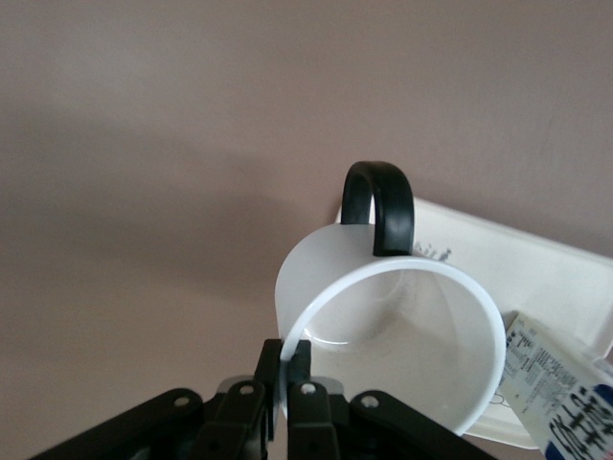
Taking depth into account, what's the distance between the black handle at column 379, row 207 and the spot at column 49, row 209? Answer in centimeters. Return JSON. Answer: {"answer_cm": 33.0}
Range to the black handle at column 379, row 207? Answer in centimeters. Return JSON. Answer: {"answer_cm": 14.1}
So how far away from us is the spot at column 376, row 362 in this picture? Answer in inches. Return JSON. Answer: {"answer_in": 8.0}
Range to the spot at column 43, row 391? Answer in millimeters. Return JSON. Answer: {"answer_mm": 382}
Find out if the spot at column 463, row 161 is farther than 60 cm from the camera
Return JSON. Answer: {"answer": false}
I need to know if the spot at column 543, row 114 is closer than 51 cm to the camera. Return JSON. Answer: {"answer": true}
